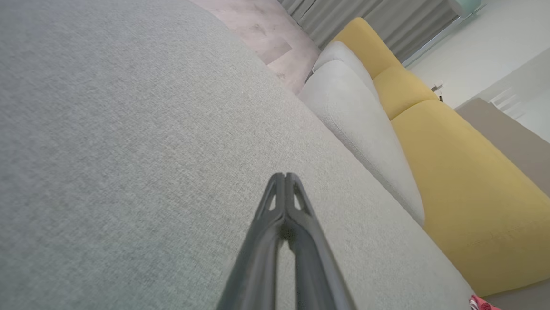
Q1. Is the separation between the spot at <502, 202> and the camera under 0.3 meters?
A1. No

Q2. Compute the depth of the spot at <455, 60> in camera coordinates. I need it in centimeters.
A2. 215.2 centimeters

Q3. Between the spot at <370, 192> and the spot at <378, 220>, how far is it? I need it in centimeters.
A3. 6.2 centimeters

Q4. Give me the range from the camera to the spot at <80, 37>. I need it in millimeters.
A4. 181 millimeters

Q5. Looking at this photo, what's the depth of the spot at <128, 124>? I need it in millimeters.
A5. 163 millimeters

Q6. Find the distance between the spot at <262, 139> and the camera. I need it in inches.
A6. 10.0 inches

